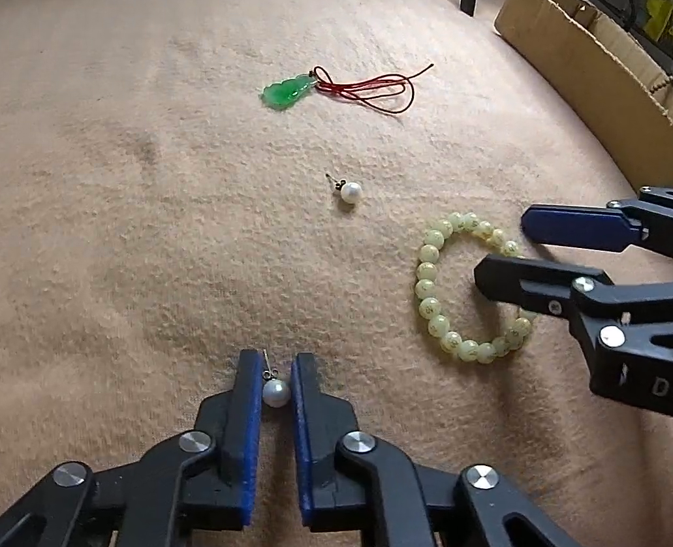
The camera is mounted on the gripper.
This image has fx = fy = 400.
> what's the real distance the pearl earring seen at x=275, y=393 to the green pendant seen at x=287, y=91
14.1 cm
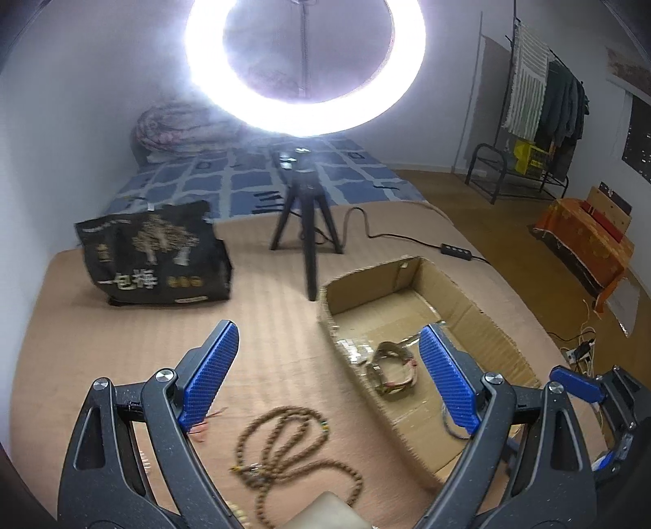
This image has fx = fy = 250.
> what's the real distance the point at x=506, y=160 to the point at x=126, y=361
202.8 cm
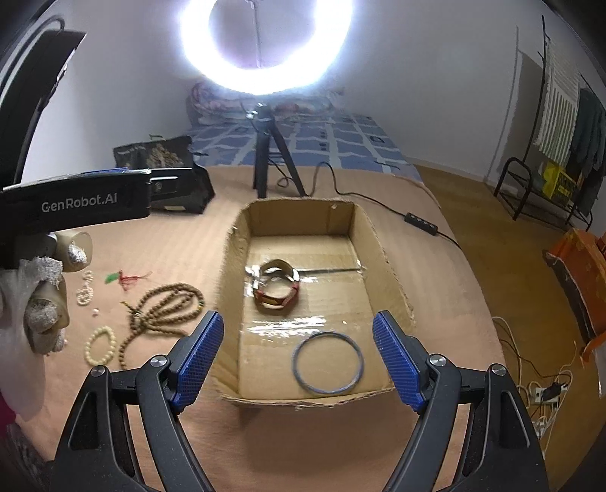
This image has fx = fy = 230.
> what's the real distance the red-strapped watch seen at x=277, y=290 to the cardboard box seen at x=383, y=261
13.2 cm
